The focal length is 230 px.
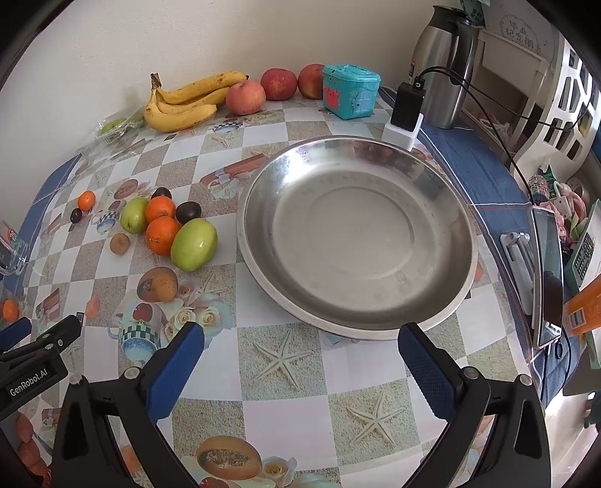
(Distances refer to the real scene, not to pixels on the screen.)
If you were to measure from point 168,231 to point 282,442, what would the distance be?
0.693ft

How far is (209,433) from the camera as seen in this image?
13.5cm

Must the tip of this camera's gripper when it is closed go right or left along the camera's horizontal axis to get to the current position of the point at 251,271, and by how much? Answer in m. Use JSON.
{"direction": "left", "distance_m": 0.037}

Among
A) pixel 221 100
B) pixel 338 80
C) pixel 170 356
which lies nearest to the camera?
pixel 170 356

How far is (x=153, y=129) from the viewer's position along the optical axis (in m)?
0.34

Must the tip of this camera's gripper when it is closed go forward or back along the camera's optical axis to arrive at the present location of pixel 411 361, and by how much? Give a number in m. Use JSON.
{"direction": "back", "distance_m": 0.043}

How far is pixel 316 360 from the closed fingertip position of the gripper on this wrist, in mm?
59

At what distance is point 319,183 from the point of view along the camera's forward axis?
256 millimetres

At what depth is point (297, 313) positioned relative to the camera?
0.15 m

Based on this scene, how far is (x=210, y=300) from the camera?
7.61 inches

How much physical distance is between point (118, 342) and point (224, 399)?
0.13 meters

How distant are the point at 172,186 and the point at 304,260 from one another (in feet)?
0.69

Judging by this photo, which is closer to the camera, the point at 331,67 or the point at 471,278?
the point at 471,278

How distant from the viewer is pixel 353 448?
5.05 inches

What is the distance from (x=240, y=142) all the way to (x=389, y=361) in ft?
1.09

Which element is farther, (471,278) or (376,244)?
(376,244)

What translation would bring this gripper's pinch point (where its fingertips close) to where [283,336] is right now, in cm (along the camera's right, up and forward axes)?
(-1.4, -2.7, 4.9)

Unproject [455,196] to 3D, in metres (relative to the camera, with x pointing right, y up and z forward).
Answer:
(0.172, 0.068, 0.205)

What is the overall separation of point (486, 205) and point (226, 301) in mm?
355

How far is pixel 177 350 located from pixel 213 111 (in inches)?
16.31

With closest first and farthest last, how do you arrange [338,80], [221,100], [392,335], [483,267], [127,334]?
[392,335]
[127,334]
[483,267]
[338,80]
[221,100]

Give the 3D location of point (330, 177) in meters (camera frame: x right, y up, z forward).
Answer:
(0.037, 0.096, 0.261)

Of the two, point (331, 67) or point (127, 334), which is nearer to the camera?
point (127, 334)

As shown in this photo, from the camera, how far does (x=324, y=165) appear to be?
26.3 centimetres

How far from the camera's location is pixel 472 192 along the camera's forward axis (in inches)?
10.01

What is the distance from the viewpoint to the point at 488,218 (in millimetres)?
232

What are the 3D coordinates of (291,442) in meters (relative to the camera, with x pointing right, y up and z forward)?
(-0.006, -0.140, 0.134)
